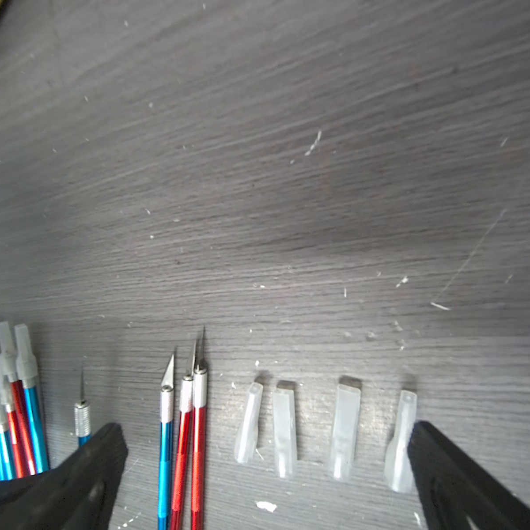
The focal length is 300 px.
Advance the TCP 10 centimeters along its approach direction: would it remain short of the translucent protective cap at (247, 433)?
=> No
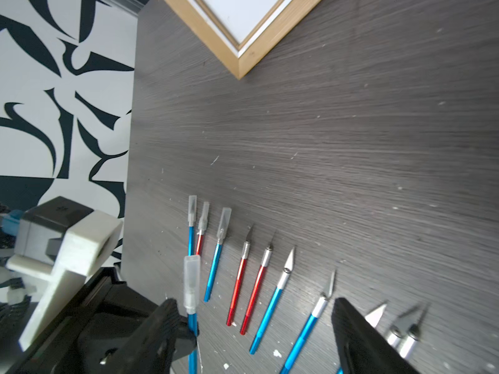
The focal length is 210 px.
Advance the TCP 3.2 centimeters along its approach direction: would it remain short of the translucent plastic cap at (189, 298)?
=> Yes
